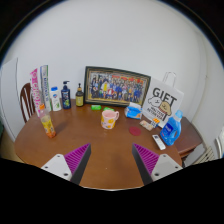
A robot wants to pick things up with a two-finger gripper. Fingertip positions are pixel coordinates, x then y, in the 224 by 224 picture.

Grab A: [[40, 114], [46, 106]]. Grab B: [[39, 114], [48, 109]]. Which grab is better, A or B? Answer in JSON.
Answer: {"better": "A", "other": "slips"}

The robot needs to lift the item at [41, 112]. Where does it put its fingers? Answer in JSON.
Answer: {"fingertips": [[38, 113], [47, 108]]}

